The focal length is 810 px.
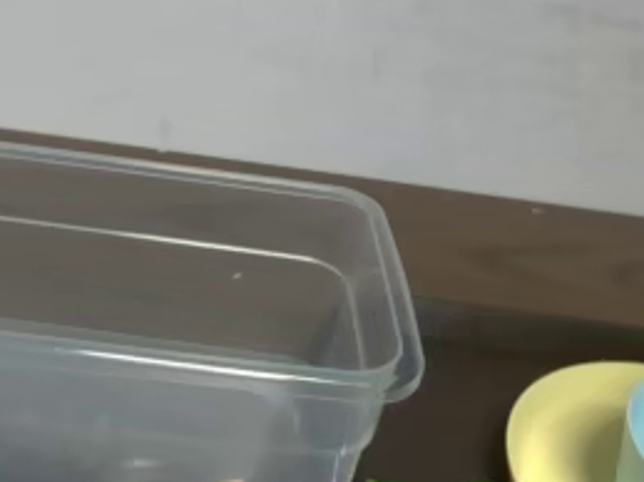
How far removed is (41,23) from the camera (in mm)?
558

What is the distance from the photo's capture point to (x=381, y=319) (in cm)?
28.1

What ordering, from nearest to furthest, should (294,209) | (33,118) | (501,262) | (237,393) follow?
(237,393), (294,209), (501,262), (33,118)

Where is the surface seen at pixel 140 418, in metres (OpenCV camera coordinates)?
(-0.054, 0.053, 0.234)

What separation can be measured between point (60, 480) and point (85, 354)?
60mm

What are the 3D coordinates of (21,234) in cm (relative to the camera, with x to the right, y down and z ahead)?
(-13.0, -0.3, 33.5)

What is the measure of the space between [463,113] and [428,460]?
31.9 cm

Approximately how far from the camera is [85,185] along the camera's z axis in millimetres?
326

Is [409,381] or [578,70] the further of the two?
[578,70]

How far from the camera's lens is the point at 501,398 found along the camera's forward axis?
408 millimetres

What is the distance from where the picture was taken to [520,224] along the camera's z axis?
1.985 feet

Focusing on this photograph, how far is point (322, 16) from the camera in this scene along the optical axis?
1.865 ft

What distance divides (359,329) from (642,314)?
0.278 meters

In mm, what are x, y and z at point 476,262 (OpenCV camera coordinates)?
(98, 14, 542)

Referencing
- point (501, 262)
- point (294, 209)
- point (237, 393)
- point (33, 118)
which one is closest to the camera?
point (237, 393)

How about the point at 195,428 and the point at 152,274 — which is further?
the point at 152,274

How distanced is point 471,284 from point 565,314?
0.187 ft

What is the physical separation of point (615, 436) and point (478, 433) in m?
0.064

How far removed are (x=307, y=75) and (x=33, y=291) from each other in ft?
0.981

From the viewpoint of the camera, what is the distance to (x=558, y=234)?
1.964 ft

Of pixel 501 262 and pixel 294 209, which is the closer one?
pixel 294 209

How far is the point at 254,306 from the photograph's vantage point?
0.362 metres

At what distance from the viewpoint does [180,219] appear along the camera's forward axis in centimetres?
33.7
